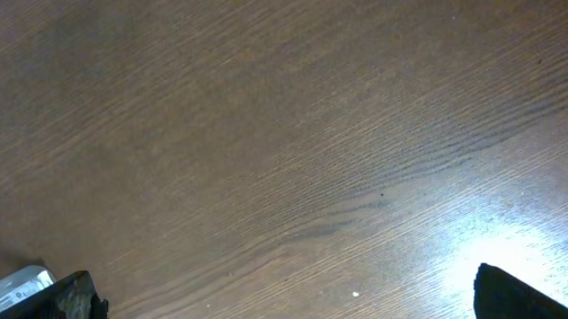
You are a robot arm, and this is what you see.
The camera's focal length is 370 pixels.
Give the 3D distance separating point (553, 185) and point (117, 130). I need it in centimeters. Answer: 36.8 centimeters
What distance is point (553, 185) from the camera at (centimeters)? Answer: 30.6 centimeters
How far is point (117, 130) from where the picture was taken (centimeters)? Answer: 30.9 centimeters
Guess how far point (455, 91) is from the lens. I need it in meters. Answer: 0.299 meters
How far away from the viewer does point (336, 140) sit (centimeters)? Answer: 30.6 centimeters
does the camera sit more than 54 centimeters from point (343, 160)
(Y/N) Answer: N
